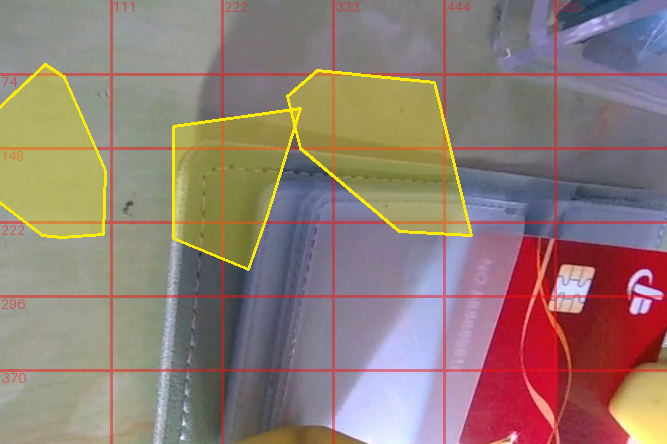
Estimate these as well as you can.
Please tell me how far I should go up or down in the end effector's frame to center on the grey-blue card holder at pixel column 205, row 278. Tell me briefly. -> It's 31 mm up.
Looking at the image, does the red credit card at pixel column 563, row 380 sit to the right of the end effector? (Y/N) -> Y.
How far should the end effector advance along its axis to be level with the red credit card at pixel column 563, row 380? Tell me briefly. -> 21 mm forward.
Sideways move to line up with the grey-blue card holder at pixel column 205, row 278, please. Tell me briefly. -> 15 mm left, roughly.
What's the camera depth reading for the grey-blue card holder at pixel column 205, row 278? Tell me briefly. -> About 81 mm.
